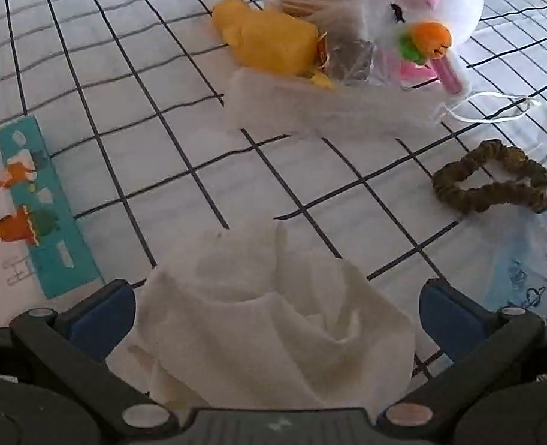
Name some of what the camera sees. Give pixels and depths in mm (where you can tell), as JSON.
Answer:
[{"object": "crumpled white cloth", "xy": [277, 317]}, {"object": "yellow plush", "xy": [268, 38], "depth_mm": 242}, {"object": "scrunchie", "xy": [493, 182], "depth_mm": 222}]

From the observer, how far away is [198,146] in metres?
0.24

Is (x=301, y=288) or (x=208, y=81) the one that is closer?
(x=301, y=288)

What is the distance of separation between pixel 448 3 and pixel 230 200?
0.18 m

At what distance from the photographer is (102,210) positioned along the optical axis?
21.2 centimetres

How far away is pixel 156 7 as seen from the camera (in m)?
0.32

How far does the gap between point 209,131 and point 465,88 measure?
6.60 inches

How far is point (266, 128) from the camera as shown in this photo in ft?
0.83

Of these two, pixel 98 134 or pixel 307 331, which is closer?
pixel 307 331

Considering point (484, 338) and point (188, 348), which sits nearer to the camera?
point (484, 338)

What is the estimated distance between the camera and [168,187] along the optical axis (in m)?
0.22

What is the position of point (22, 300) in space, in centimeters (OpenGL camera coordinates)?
(-10.1, -3.4, -15.9)

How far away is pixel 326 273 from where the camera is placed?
186 millimetres

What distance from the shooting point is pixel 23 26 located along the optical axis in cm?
29.7

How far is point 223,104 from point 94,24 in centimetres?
14.1

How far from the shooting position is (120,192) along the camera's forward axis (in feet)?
0.72

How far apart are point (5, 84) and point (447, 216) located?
0.29 meters

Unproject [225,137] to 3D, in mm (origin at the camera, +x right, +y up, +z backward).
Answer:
(-27, 47, -246)
